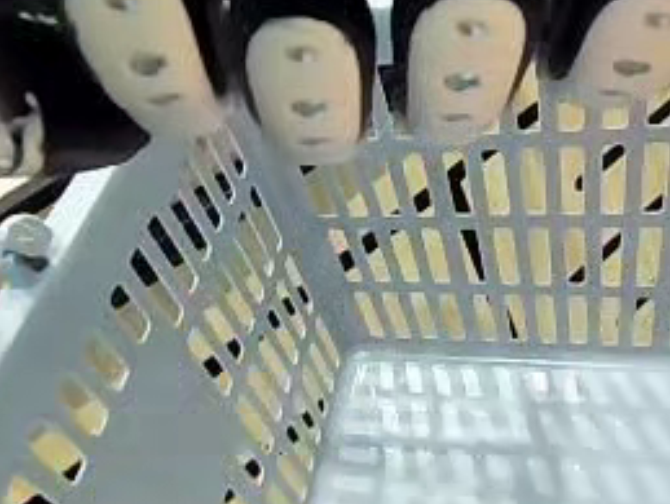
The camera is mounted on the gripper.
Quick one: depth of point (303, 76)? In inches, please. Format: JSON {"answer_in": 3.0}
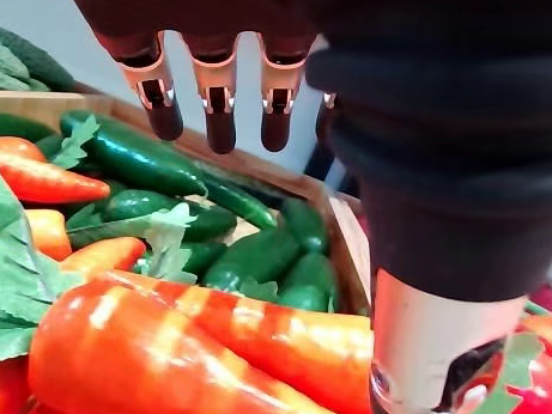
Quick one: depth of point (400, 262)? In inches, please. Format: JSON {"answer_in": 2.7}
